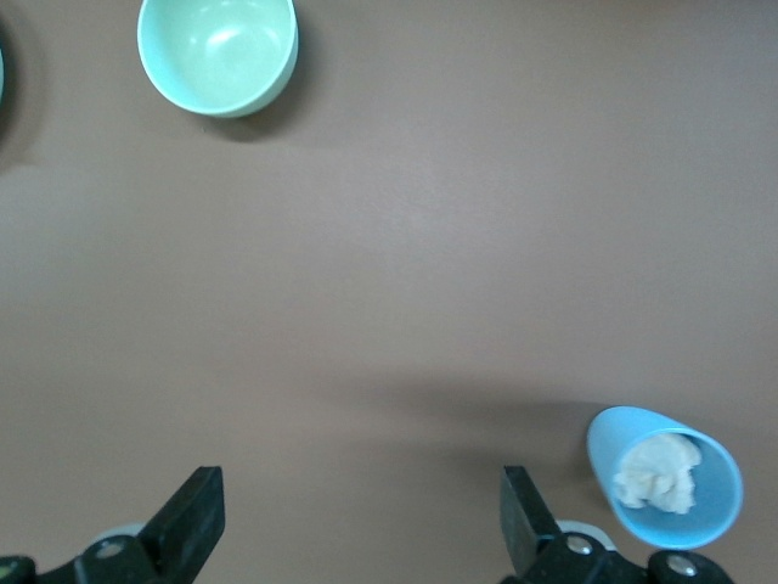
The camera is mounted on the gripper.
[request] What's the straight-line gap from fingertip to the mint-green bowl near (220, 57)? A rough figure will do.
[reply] 40 cm
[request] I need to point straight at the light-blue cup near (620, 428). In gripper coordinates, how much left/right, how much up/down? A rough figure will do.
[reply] right: 17 cm, then down: 5 cm
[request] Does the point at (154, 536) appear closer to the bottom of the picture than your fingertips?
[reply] yes
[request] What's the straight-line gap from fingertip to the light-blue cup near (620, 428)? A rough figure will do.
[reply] 25 cm
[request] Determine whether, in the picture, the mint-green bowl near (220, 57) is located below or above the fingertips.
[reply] above
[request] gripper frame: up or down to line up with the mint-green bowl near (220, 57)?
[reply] up
